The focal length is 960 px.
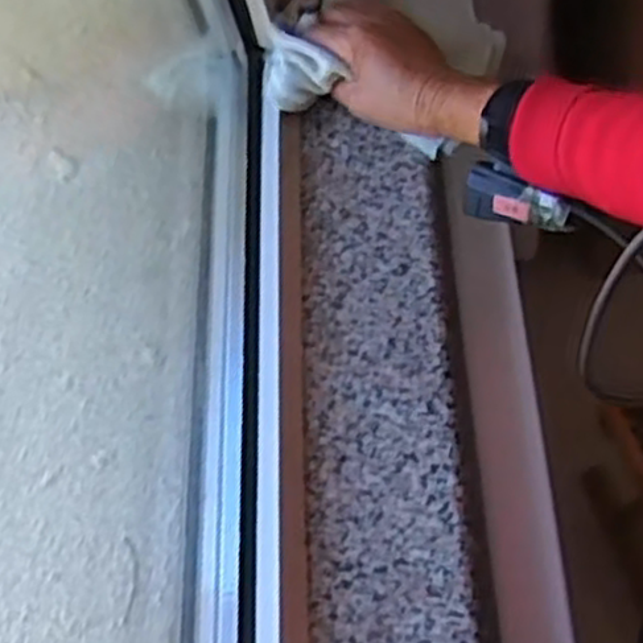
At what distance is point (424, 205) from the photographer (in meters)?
0.638

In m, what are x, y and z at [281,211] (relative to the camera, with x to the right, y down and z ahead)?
(-0.026, -0.075, 0.651)

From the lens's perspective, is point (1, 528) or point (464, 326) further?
point (464, 326)

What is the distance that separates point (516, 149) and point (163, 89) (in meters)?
0.285

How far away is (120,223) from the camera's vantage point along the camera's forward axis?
0.706 metres

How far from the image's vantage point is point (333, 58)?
63.6 centimetres

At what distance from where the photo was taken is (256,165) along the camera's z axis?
66.6 cm

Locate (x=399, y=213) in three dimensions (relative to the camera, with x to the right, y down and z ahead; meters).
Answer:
(0.052, -0.073, 0.637)

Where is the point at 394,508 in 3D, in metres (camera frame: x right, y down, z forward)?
(0.042, 0.104, 0.552)

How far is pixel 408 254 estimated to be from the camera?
0.622 m

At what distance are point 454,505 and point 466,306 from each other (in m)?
0.259

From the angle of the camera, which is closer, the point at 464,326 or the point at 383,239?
the point at 383,239

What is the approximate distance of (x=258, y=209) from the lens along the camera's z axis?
64.8cm

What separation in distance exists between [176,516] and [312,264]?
173 millimetres

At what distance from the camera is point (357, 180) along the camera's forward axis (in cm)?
65.7

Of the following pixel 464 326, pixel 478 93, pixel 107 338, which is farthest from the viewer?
pixel 464 326

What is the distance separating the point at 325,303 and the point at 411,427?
10.1 centimetres

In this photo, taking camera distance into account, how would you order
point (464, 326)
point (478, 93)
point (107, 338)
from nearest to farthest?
point (478, 93), point (107, 338), point (464, 326)

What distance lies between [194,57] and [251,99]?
0.160 feet

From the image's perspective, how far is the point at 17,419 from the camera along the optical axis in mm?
662

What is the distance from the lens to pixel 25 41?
743 millimetres

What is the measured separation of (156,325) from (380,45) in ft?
0.779

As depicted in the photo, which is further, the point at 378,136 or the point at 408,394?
the point at 378,136
